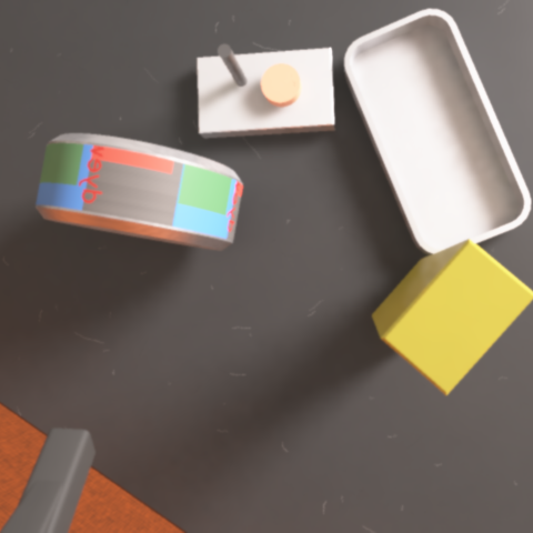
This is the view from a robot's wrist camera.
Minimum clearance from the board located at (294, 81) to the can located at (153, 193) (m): 0.021m
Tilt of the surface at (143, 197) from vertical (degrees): 67 degrees
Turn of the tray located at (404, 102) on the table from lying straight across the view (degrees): 68 degrees
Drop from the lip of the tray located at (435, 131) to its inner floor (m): 0.012m
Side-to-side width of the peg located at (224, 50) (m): 0.006m
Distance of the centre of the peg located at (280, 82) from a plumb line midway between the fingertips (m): 0.136m
